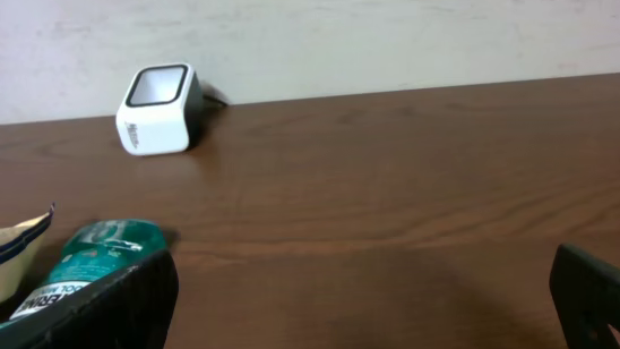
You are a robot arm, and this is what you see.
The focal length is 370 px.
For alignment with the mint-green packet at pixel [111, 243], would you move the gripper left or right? left
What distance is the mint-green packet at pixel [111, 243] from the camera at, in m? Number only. 0.290
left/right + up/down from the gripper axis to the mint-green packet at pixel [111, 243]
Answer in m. left 0.198; down 0.117
